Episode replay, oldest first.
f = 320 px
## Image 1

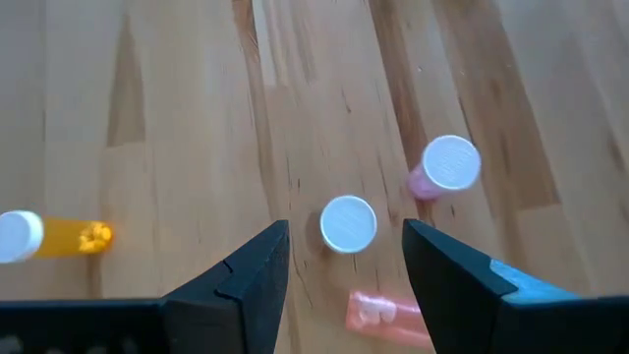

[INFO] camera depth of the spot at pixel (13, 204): 23 centimeters
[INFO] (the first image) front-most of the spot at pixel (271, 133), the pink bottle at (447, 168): the pink bottle at (447, 168)
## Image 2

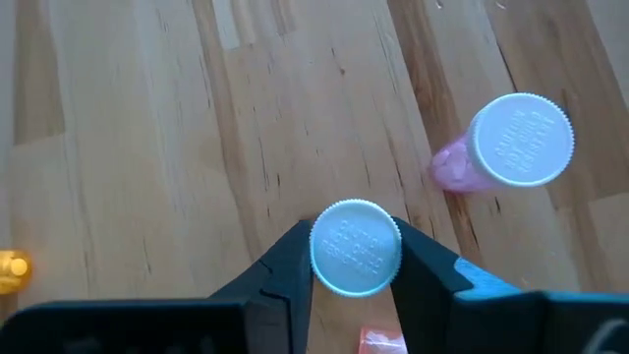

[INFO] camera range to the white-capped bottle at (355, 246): 9 centimeters
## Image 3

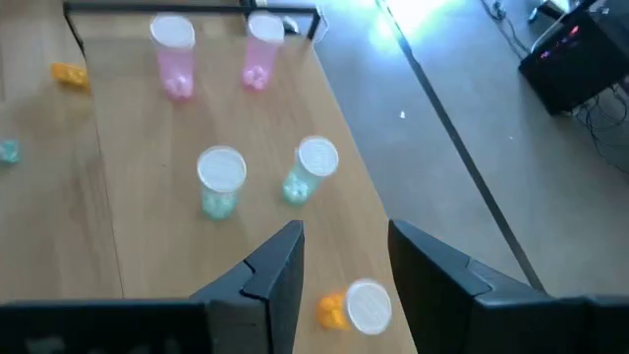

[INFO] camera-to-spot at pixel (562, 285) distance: 162 centimeters
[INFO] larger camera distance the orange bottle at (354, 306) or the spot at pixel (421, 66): the spot at pixel (421, 66)
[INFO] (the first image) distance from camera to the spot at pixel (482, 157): 21 centimeters
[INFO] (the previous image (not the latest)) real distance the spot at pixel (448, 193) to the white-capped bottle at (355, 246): 7 centimeters
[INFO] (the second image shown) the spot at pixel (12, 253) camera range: 16 centimeters
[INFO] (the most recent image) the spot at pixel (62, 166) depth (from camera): 33 centimeters
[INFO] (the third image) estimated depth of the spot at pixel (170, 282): 20 centimeters
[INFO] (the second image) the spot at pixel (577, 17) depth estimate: 15 centimeters
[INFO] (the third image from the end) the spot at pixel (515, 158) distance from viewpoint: 20 centimeters
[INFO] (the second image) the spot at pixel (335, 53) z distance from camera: 16 centimeters
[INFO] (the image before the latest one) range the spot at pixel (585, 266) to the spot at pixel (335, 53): 15 centimeters
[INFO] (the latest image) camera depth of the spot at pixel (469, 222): 159 centimeters
